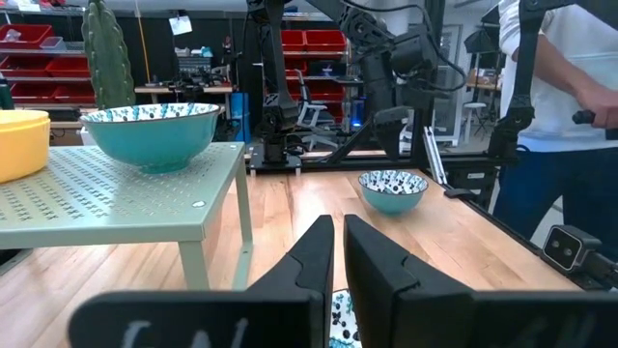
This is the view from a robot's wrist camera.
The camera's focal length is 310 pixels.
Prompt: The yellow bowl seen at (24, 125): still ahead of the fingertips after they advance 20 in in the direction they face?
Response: No

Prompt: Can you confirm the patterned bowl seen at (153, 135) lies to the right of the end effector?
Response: No

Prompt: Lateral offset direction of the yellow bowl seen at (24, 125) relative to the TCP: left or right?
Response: left

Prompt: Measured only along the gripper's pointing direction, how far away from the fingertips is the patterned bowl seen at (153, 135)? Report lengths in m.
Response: 0.153

